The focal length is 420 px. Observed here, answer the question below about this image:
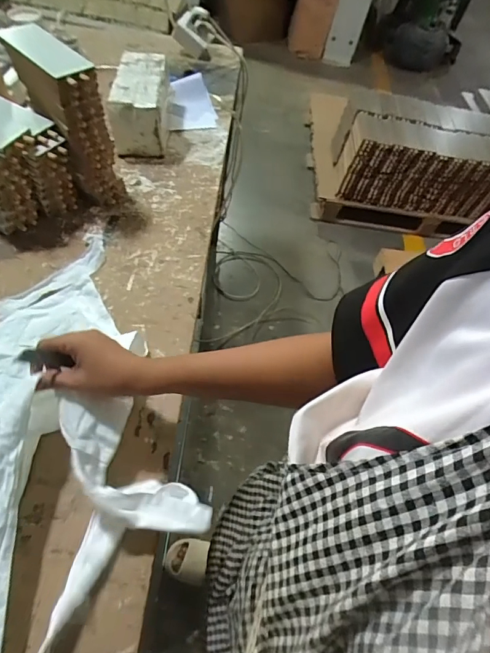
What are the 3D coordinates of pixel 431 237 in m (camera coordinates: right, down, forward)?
(1.017, -0.482, 2.314)

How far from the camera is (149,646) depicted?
105.2cm

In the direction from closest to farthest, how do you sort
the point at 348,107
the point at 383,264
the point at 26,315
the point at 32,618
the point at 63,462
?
the point at 32,618, the point at 63,462, the point at 26,315, the point at 383,264, the point at 348,107

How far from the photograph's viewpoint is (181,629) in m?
1.084

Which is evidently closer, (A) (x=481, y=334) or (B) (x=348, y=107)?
(A) (x=481, y=334)

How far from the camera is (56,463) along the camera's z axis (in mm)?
522

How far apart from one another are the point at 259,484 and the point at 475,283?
0.365 m

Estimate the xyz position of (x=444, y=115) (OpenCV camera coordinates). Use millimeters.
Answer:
(1008, -1064, 2159)

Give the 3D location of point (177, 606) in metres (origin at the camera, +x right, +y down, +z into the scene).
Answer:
(-0.177, 0.739, 1.100)

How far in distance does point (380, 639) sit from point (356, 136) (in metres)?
2.332

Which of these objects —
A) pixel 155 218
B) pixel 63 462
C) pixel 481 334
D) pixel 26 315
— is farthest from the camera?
pixel 155 218

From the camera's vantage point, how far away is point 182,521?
461 mm

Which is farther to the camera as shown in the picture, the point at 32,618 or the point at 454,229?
the point at 454,229

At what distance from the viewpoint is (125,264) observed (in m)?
0.730

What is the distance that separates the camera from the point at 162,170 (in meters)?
0.900

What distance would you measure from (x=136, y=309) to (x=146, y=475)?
266 mm

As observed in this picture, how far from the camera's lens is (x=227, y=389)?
461 mm

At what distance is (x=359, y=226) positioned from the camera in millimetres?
2246

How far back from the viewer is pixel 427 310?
26.3 cm

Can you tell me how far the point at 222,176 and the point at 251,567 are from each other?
0.745m

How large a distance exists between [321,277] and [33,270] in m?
1.482

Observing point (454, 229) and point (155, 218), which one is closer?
point (155, 218)

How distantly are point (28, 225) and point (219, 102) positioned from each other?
2.019 ft
